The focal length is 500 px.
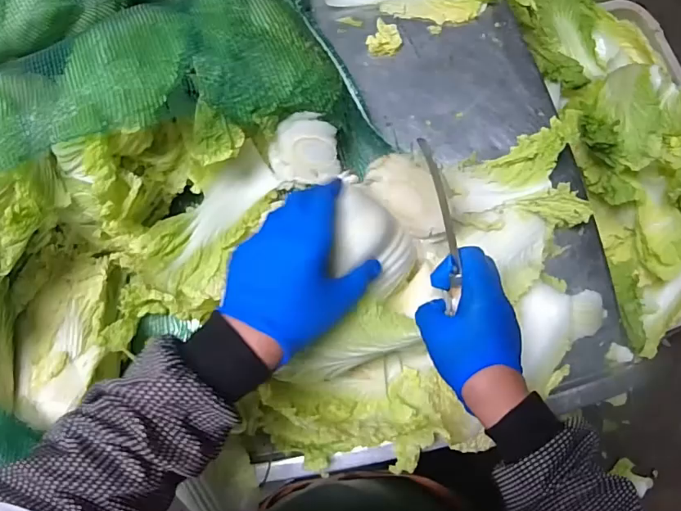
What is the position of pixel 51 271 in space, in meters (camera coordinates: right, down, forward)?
(-0.329, 0.016, 0.504)

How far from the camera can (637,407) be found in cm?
112.0

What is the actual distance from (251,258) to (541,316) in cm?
29.7

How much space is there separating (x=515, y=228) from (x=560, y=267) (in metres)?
0.073

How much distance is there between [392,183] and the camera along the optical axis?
0.480 m

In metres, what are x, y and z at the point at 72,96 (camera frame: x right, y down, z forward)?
(-0.260, -0.157, 0.422)

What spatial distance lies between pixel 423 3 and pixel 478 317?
42.3 centimetres

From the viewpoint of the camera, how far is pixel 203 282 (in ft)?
1.594

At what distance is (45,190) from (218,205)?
0.637 feet

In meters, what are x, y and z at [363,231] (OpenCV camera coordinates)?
(0.018, -0.019, 0.397)

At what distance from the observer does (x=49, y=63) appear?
44.0 centimetres

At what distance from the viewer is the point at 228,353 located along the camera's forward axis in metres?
0.336

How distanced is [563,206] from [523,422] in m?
0.242

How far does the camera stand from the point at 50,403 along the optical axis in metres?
0.449

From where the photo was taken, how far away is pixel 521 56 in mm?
553

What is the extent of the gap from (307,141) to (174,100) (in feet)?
0.506

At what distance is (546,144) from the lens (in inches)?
19.17

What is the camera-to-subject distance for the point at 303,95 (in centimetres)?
48.2
